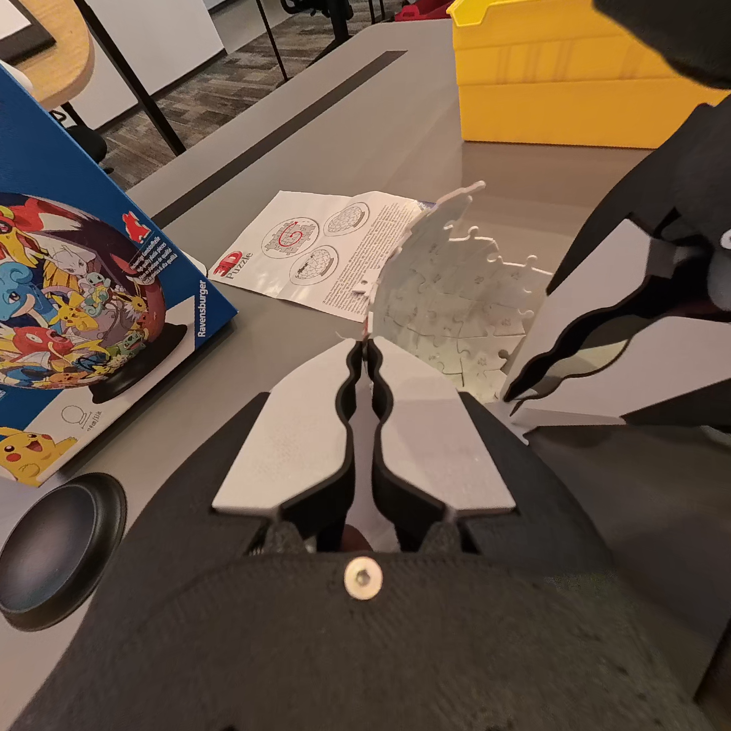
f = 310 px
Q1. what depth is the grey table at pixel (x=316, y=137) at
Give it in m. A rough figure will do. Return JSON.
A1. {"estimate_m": 0.43}

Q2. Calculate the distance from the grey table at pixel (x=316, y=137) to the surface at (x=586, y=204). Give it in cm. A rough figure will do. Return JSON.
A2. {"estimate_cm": 36}

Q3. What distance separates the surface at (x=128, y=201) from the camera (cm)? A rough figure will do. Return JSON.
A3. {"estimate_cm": 20}

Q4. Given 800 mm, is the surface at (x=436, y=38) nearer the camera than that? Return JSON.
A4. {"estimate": true}

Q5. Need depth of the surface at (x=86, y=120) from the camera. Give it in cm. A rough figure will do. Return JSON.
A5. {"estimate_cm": 295}

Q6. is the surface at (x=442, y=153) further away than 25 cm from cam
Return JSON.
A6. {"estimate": true}

